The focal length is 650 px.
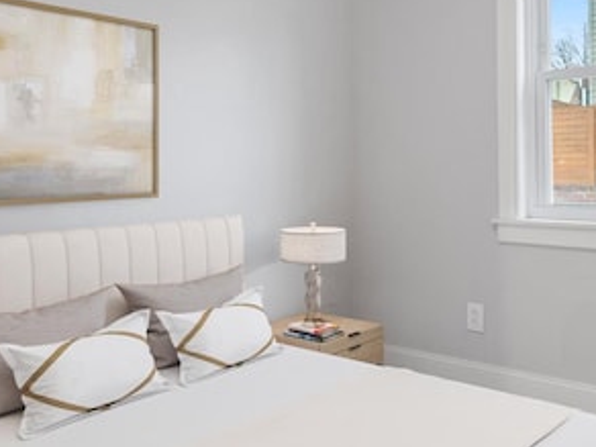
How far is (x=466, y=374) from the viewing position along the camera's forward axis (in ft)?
12.0

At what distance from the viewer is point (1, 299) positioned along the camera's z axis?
2.42 metres

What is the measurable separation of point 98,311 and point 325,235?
1180mm

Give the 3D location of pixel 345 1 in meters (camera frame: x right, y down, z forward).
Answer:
(0.31, -1.41, 4.01)

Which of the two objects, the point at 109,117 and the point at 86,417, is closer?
the point at 86,417

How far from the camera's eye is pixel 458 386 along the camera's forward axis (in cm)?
234

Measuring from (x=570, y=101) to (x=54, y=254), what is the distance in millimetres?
2548

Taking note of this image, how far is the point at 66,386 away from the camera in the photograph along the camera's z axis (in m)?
2.08

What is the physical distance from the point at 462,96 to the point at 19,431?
8.69ft

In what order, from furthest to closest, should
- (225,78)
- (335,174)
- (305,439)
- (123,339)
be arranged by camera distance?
(335,174) → (225,78) → (123,339) → (305,439)

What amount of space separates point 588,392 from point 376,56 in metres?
2.20

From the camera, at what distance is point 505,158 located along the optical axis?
3382mm

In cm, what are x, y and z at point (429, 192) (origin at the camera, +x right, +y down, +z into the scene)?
(77, -19, 374)

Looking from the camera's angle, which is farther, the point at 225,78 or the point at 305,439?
the point at 225,78

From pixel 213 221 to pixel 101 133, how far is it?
68 cm

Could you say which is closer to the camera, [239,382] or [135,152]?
[239,382]

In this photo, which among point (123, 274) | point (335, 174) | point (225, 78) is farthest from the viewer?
point (335, 174)

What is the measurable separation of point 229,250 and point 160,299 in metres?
0.66

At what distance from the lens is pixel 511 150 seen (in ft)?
11.0

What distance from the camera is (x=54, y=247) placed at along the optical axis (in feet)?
8.40

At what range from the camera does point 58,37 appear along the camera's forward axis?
104 inches

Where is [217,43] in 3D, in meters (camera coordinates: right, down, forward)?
(-0.41, -0.92, 3.28)

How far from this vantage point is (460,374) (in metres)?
3.67
